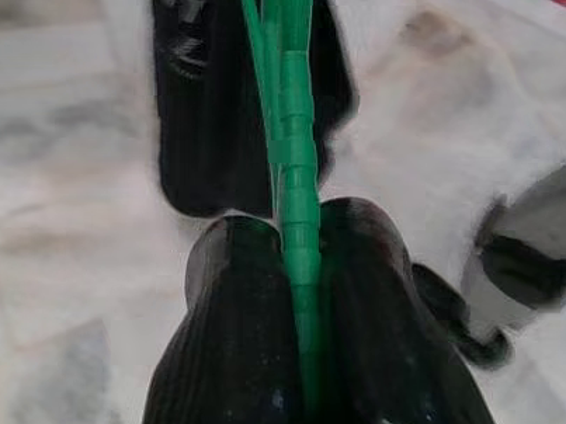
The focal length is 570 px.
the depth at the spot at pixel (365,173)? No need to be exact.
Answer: around 92 centimetres
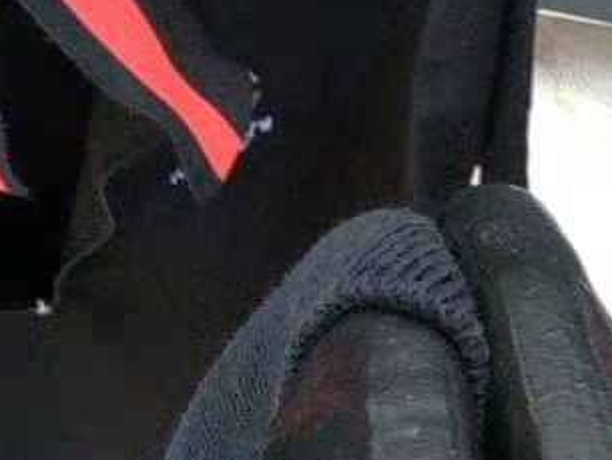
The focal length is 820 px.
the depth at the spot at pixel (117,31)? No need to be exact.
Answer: around 17 centimetres
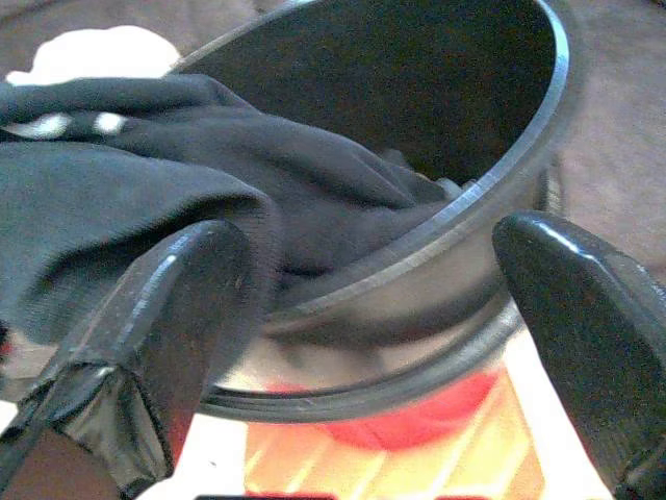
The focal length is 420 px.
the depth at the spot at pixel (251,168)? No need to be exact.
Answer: around 17 centimetres
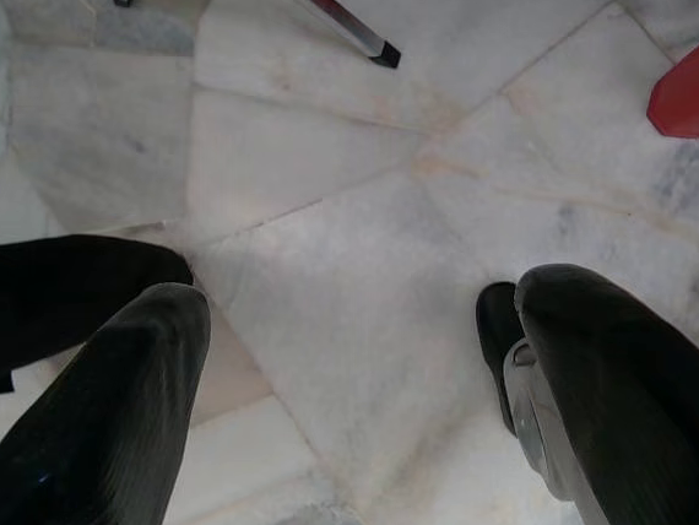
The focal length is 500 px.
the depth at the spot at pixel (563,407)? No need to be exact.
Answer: around 9 centimetres
